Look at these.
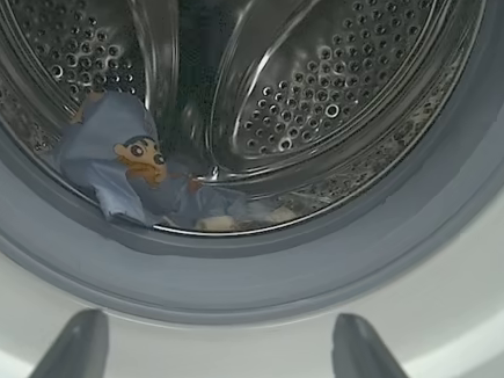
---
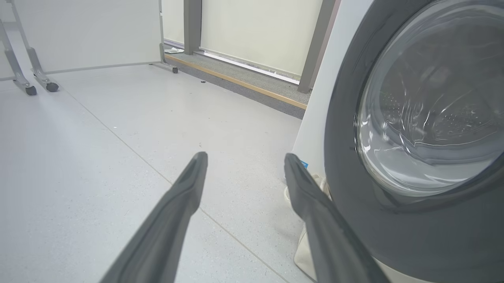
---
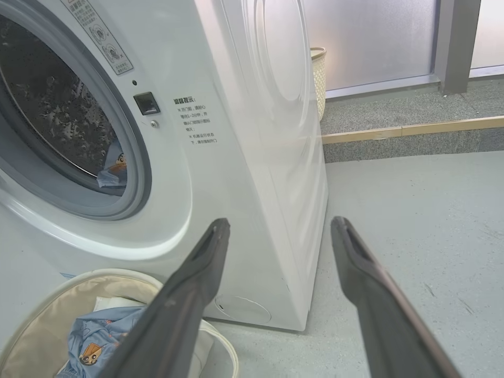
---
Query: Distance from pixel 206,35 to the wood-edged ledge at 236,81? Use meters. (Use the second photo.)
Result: 0.772
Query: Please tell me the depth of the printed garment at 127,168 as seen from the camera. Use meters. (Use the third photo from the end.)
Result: 0.365
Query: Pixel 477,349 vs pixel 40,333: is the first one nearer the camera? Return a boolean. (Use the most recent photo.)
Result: true
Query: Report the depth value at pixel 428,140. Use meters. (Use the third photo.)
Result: 0.732
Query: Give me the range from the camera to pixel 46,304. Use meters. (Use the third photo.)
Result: 0.474
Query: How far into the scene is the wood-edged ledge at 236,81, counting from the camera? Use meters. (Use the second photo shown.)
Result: 1.256
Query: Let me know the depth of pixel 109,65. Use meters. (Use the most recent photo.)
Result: 0.257
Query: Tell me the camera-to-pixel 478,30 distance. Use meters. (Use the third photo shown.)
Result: 0.760
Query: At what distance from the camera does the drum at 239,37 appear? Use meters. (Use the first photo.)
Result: 0.568
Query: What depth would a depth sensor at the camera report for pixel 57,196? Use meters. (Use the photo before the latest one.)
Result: 0.542
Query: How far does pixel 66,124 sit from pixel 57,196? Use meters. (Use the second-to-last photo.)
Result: 0.423
